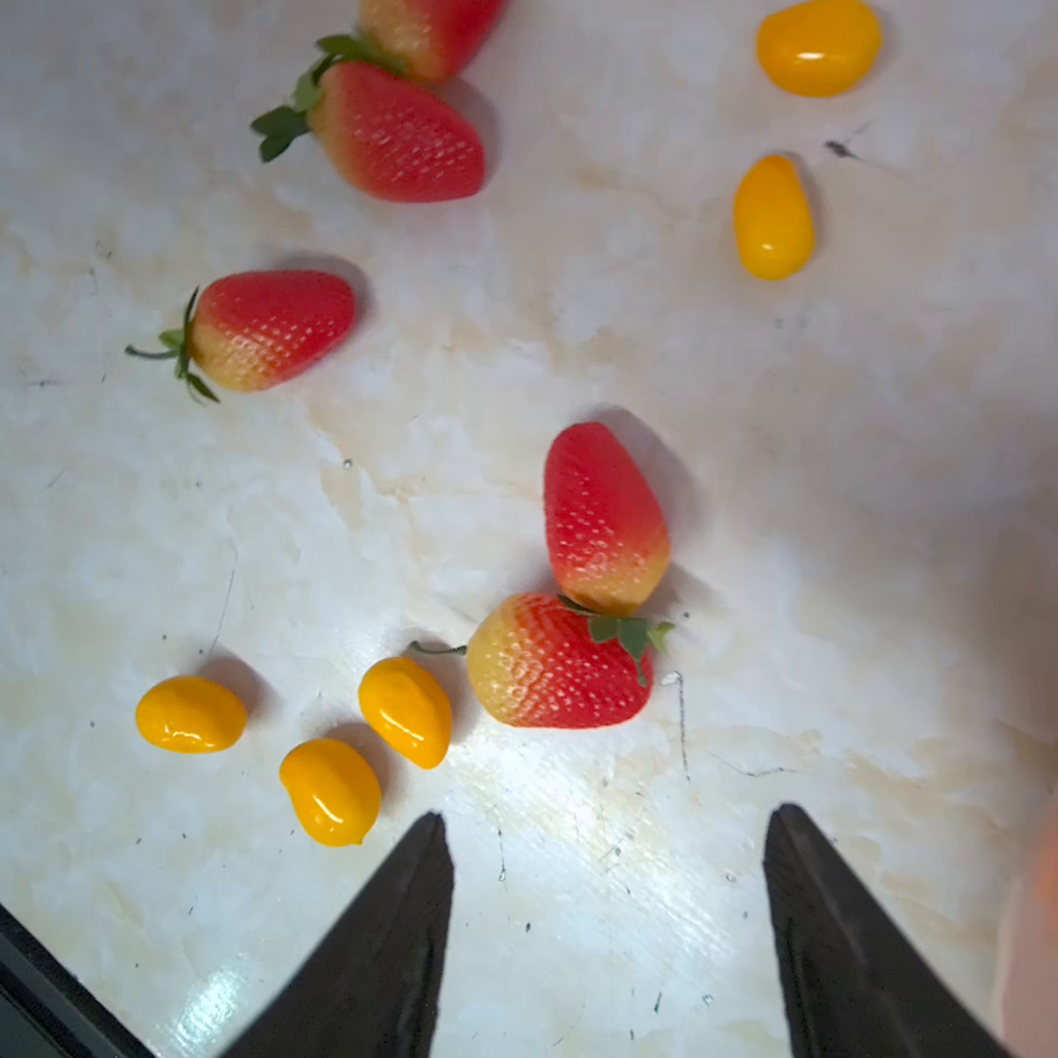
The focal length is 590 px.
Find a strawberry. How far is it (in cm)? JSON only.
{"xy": [264, 324], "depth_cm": 20.6}
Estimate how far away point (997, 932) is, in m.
0.189
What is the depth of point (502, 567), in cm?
21.8
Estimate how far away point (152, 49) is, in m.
0.250
